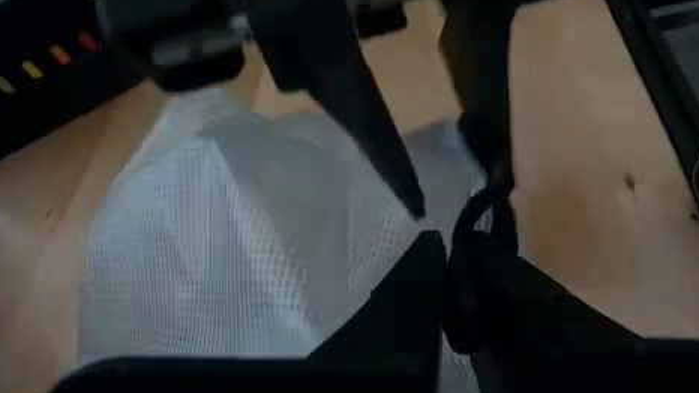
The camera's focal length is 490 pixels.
- Is pixel (378,39) nearer to the camera than pixel (540,336), or the other way round? Return JSON.
- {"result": "pixel (540,336)"}
- Is pixel (171,41) nearer to the camera than pixel (78,218), or the other way round? Return JSON.
- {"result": "pixel (171,41)"}
- Is pixel (369,111) nearer to the camera than pixel (27,330), or the other way round? Return JSON.
- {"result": "pixel (369,111)"}
- Pixel (42,261): less than 50 cm from camera? Return JSON.
- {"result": true}
- Pixel (369,111) from pixel (171,41), distance? [centimeters] Return JSON.
- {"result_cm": 6.8}
